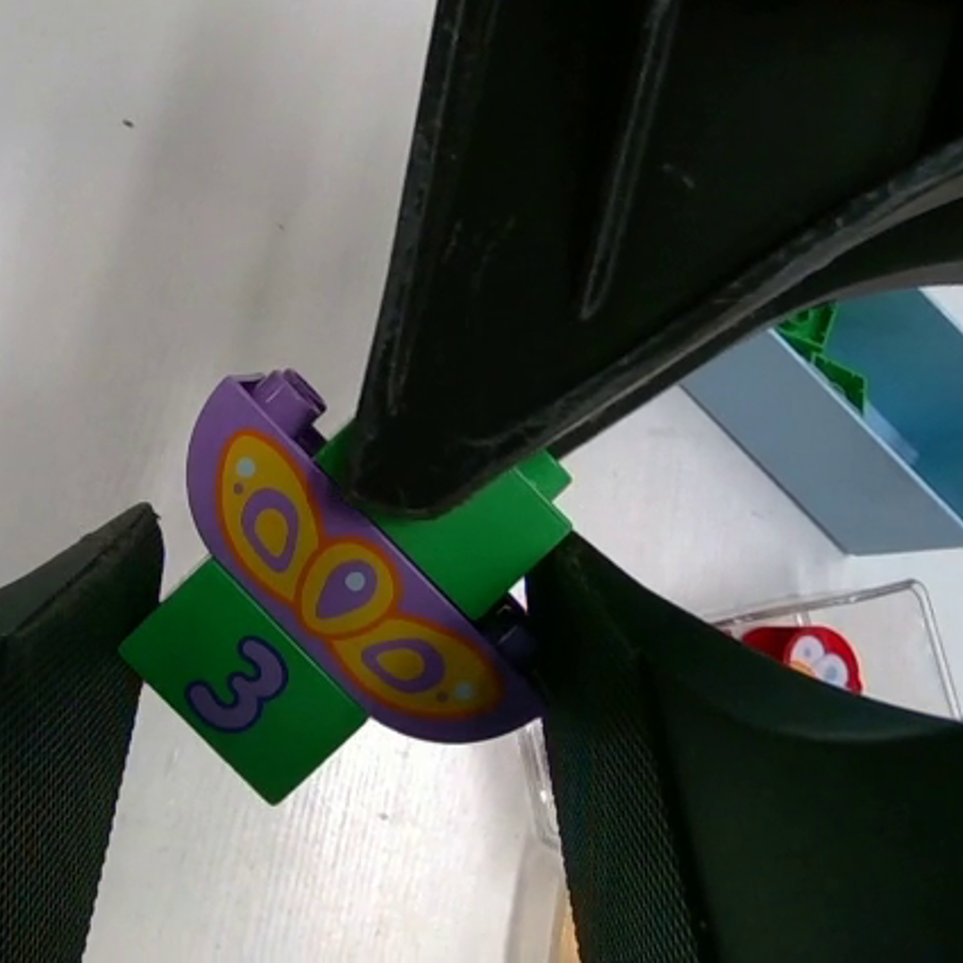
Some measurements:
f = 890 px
With pixel x increasing to the right, is the light blue bin seen at column 882, row 484's x-coordinate minus the image centre's x negative or positive?
Answer: Positive.
For a person standing where the camera is and facing the same way, which hand, right or left, is farther from the light blue bin seen at column 882, row 484?
Answer: Left.
